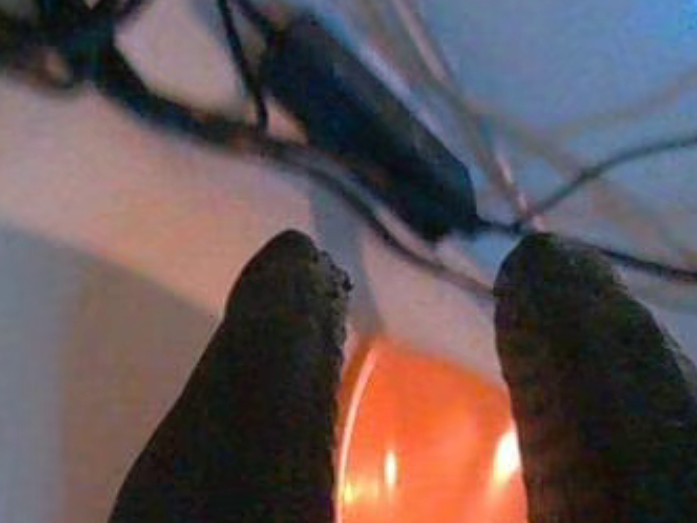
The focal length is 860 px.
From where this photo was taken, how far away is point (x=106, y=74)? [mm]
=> 286 mm
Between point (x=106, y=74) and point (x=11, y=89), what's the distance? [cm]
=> 4.1 cm
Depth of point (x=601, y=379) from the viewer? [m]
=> 0.074 m
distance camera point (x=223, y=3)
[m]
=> 0.389 m
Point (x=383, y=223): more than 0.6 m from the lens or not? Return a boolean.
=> false
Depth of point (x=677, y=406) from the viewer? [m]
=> 0.070 m
